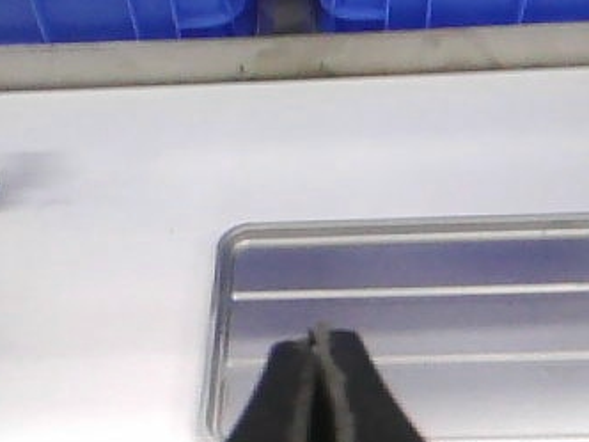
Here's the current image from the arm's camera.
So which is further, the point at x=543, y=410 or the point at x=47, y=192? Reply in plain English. Of the pair the point at x=543, y=410 and the point at x=47, y=192, the one farther out is the point at x=47, y=192.
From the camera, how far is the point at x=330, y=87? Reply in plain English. The point at x=330, y=87 has a depth from the camera of 60.3 cm.
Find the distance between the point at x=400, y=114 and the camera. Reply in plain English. In camera coordinates, the point at x=400, y=114 has a depth of 57.7 cm.
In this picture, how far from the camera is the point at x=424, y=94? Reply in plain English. The distance between the camera and the point at x=424, y=94 comes out to 59.2 cm.
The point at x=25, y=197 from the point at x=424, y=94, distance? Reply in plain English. In the real scene, the point at x=25, y=197 and the point at x=424, y=94 are separated by 26.9 cm, point to point.
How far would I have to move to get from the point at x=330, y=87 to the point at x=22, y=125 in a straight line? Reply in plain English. Between the point at x=330, y=87 and the point at x=22, y=125, the distance is 21.2 cm.
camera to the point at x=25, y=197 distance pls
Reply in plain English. Seen from the camera, the point at x=25, y=197 lies at a depth of 53.9 cm.
